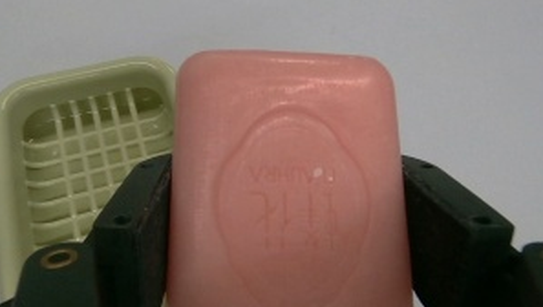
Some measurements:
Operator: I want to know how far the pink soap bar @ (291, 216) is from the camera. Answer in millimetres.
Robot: 80
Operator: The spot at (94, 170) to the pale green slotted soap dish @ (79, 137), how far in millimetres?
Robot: 19
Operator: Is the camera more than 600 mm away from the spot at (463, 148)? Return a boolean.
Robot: False
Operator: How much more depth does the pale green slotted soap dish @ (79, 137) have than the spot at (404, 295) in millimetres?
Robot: 96
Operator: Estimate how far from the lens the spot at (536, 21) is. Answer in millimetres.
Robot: 282
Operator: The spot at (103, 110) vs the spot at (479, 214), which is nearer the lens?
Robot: spot at (479, 214)
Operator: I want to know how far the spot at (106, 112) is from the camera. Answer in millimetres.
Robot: 187
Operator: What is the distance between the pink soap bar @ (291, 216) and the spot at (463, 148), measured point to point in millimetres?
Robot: 179
